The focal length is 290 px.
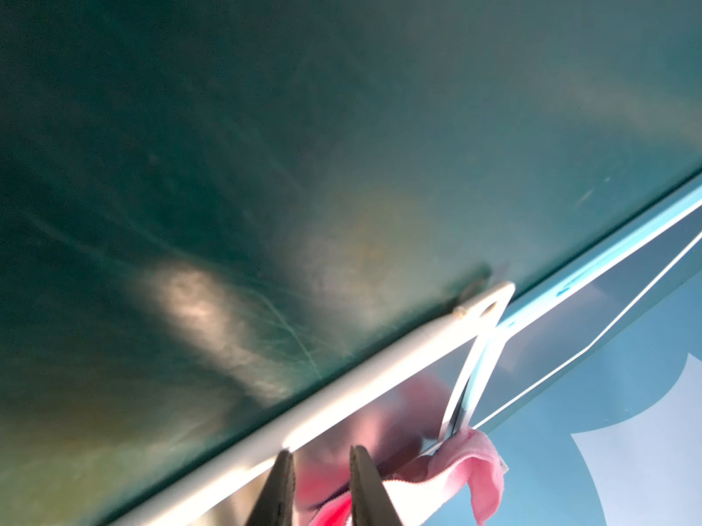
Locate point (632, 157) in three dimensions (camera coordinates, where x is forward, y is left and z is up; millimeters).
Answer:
(92, -79, 28)

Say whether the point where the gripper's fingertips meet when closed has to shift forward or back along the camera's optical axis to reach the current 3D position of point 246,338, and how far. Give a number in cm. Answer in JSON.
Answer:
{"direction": "back", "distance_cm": 3.5}

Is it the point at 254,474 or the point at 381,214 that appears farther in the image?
the point at 254,474

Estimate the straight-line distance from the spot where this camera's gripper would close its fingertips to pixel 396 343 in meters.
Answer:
0.037

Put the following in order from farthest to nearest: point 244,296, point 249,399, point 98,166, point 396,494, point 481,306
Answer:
point 396,494, point 481,306, point 249,399, point 244,296, point 98,166

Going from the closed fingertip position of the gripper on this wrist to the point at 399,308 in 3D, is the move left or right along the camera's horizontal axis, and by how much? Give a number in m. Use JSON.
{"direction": "right", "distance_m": 0.021}

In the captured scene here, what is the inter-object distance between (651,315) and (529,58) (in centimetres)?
64.9

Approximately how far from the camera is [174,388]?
0.056 metres

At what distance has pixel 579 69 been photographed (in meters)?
0.056

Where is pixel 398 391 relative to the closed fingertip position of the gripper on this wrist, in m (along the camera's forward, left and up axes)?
(0.024, -0.027, 0.006)

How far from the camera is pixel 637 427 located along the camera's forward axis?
50.9 centimetres

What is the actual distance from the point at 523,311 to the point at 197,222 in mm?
129

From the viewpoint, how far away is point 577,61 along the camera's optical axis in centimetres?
5.4

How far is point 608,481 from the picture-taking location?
1.679ft

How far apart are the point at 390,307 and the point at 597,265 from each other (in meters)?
0.112

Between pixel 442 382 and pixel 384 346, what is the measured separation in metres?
0.064

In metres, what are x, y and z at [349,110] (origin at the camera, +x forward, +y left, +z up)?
(0.040, 0.000, 0.019)

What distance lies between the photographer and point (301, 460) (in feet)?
0.353

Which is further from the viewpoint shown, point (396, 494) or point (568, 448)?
point (568, 448)

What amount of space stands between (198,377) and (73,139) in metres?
0.046

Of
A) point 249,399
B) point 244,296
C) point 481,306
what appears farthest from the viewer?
point 481,306

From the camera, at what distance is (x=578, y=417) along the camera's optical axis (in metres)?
0.537

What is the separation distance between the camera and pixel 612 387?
20.62 inches

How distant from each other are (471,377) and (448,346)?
0.070 metres

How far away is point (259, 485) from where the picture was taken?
0.098 meters

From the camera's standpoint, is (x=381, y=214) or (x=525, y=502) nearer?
(x=381, y=214)

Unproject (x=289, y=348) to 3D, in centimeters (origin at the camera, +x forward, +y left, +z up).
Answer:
(6.7, 1.5, -1.9)
